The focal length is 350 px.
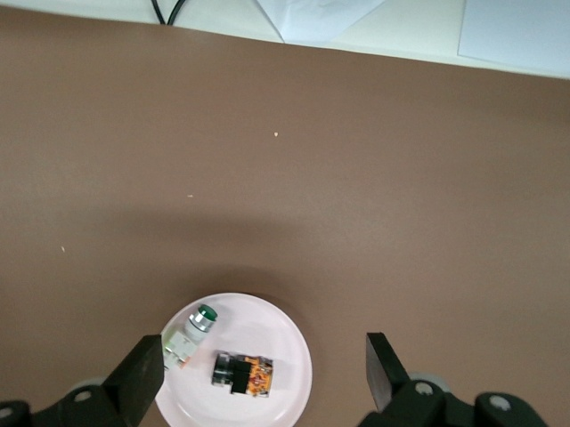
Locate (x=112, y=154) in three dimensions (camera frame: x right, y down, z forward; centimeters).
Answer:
(-21.6, -7.5, 42.3)

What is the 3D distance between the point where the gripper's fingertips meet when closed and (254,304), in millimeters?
252

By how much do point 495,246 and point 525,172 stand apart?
0.330 ft

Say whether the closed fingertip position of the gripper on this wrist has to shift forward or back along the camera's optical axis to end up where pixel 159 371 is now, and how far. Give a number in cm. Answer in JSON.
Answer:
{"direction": "back", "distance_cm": 1.8}

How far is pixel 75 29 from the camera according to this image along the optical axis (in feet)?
1.411

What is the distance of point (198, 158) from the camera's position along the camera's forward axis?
423 mm

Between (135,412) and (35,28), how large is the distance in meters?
0.507

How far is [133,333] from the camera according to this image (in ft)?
1.363

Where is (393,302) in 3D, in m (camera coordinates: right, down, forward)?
(0.129, 0.107, 0.417)

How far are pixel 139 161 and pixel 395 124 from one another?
320mm

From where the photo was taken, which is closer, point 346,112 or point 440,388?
point 440,388

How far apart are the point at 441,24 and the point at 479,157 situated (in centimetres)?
17.9

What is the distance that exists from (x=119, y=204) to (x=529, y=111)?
52.2 cm

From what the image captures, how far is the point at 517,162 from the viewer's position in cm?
42.4

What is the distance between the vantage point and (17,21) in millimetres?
430

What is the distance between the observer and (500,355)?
16.32 inches

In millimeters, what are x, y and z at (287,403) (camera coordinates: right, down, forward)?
(0, 225, 408)

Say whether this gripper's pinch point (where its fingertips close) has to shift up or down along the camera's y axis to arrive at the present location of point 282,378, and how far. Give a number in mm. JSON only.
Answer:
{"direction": "down", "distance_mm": 136}

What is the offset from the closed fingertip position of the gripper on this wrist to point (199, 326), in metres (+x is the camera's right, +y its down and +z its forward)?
(-0.086, 0.066, 0.220)

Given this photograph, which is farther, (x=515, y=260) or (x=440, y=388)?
(x=515, y=260)

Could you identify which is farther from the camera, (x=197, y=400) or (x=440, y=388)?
(x=197, y=400)

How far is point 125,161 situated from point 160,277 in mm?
149

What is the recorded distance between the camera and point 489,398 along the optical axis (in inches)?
3.83

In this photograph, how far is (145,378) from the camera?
0.131 metres

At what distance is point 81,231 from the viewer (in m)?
0.420
